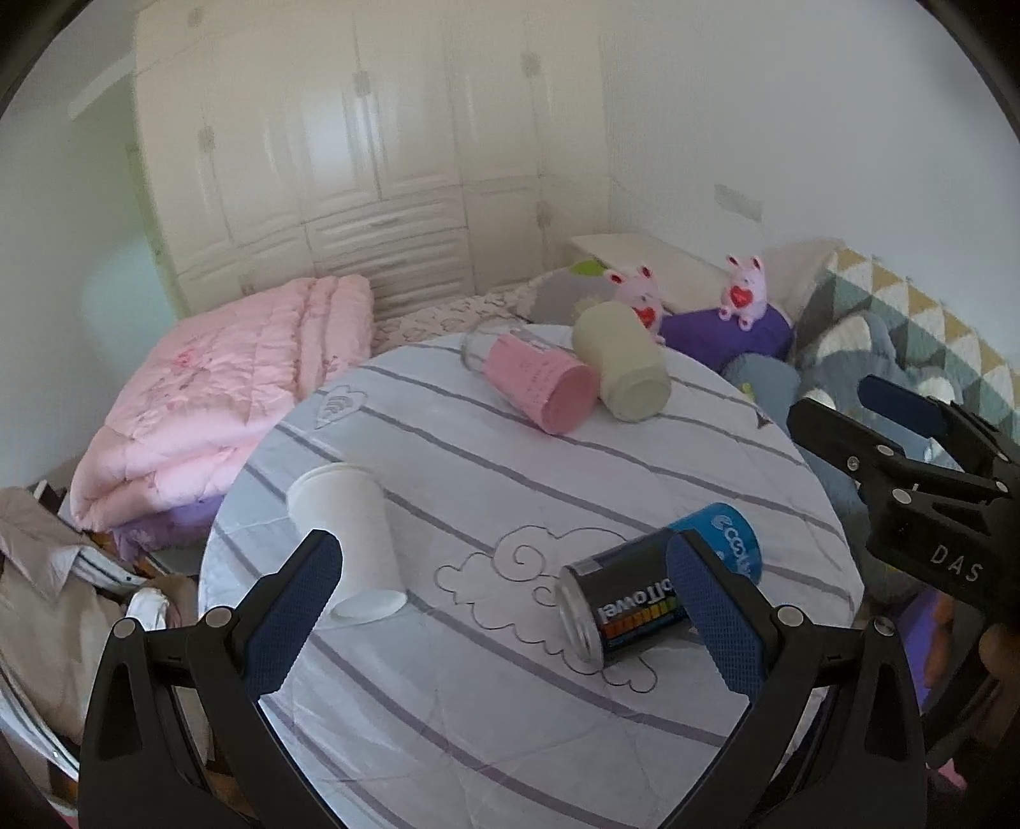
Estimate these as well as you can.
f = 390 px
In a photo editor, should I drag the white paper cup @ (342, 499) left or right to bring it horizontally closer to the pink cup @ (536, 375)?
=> Right
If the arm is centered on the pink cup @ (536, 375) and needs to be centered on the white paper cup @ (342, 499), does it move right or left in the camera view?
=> Left
